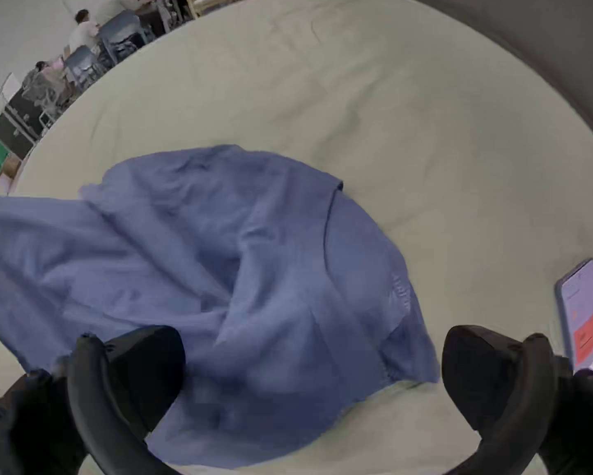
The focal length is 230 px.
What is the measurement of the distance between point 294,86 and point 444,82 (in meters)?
0.206

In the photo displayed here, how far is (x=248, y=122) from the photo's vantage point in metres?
0.256

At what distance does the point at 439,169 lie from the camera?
0.183m

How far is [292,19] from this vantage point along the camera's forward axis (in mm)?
381

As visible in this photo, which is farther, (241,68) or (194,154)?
(241,68)

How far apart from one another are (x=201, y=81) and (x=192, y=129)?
0.140 m

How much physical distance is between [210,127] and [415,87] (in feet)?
0.884

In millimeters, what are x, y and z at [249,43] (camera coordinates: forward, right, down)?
(358, -103, -387)

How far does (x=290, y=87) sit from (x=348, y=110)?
93mm

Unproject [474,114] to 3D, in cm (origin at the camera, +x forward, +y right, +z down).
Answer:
(19.5, 20.9, -14.1)

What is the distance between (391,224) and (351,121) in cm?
12.4

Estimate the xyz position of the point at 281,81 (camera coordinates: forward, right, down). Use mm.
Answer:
(276, -23, -214)

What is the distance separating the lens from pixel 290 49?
311 millimetres

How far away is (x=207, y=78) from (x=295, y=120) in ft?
0.755

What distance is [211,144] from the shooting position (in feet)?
0.833

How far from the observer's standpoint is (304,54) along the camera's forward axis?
298 millimetres

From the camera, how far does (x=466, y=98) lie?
0.206 meters

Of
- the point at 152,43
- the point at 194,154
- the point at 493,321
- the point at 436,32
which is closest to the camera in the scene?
the point at 493,321

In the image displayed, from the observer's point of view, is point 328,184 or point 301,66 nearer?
point 328,184

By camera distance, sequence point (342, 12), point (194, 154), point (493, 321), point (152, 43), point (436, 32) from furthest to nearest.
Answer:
1. point (152, 43)
2. point (342, 12)
3. point (436, 32)
4. point (194, 154)
5. point (493, 321)

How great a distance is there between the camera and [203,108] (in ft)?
0.954

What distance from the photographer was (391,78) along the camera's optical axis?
0.786 ft

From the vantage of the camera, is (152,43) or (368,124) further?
(152,43)
